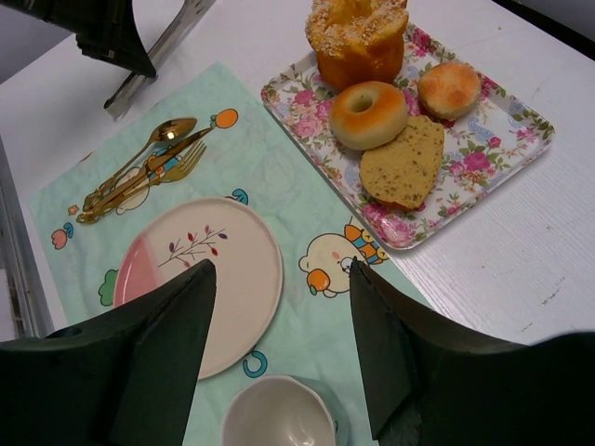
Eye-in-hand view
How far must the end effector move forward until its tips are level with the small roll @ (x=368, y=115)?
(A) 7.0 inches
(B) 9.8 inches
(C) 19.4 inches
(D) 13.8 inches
B
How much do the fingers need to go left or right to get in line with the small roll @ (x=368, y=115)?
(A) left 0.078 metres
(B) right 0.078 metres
B
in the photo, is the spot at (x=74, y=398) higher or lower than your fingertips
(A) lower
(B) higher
A
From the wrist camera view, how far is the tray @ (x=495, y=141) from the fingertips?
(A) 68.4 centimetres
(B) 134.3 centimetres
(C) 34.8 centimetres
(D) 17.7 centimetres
C
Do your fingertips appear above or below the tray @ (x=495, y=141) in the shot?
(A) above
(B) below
B
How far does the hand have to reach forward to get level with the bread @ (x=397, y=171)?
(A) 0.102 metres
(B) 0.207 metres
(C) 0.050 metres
B
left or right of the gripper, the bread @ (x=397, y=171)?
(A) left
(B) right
B
